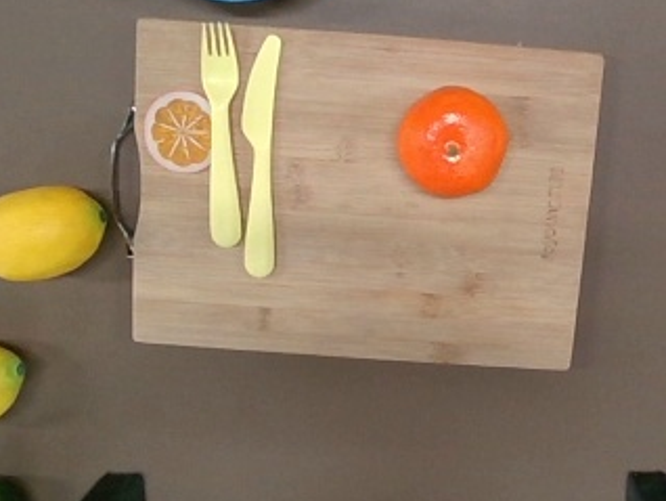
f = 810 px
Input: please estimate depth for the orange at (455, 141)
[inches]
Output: 21 in.
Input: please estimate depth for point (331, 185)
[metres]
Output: 0.59 m.
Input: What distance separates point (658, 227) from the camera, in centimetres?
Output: 59 cm.
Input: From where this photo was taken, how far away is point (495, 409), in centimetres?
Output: 63 cm.
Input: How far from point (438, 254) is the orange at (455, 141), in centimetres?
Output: 11 cm.
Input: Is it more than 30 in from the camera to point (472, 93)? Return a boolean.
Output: False
